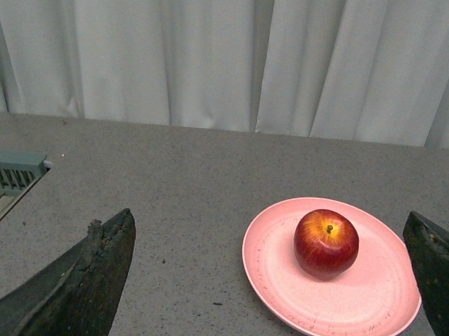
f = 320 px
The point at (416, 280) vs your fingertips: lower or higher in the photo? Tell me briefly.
In the photo, the point at (416, 280) appears lower than the fingertips.
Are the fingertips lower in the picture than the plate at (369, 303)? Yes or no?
No.
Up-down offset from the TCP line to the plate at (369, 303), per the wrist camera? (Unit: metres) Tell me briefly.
Should be 0.275 m down.
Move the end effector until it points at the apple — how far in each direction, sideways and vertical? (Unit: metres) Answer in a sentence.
The move is 0.096 m right and 0.203 m down.
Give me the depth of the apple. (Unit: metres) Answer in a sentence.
The depth is 0.381 m.
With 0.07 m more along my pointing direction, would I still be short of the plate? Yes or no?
Yes
